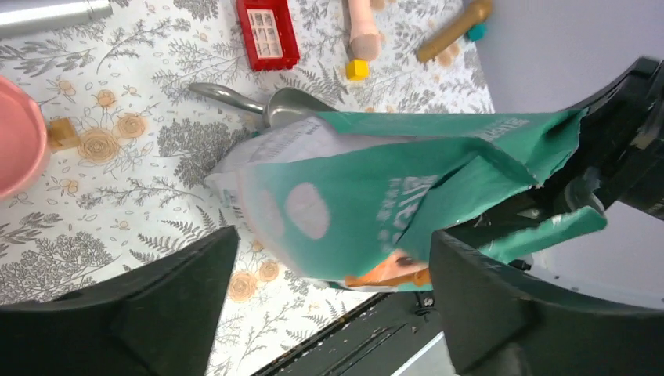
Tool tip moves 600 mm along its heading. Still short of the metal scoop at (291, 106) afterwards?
No.
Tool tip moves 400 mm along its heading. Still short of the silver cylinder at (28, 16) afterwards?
No.
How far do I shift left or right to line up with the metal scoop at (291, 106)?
Left 60 mm.
